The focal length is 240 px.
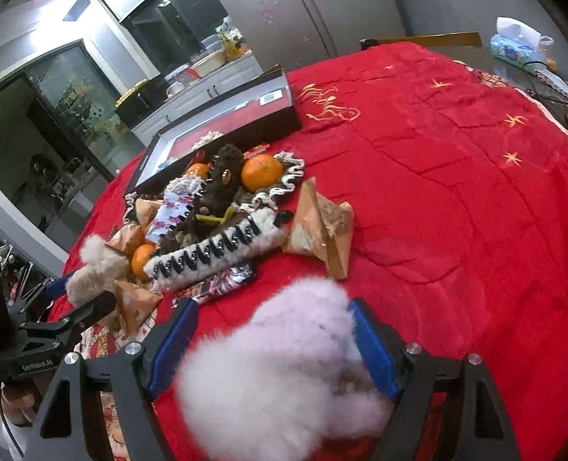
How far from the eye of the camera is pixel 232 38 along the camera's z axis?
4.251 ft

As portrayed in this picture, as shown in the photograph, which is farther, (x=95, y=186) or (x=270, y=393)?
(x=95, y=186)

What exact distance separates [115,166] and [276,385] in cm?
227.5

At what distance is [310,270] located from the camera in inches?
5.96

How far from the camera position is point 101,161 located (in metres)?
1.502

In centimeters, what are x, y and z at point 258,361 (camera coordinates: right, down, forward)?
(-1.0, 5.1, 8.2)

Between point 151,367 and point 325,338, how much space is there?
69 millimetres

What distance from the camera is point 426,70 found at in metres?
0.252

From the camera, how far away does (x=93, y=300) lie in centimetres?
13.0

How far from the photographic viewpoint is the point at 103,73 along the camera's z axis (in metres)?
1.420

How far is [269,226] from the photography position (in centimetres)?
15.5

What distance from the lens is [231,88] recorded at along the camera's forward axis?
150.3 cm

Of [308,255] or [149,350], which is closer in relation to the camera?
[149,350]

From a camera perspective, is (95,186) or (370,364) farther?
(95,186)

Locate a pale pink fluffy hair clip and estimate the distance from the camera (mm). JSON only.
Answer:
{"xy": [276, 381], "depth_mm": 75}

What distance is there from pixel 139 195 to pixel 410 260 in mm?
339

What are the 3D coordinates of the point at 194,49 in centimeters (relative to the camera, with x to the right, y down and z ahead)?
(-77.9, -164.0, 154.3)

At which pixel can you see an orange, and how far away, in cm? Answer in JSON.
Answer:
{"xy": [262, 172], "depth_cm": 20.3}

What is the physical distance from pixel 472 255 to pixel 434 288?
0.034m
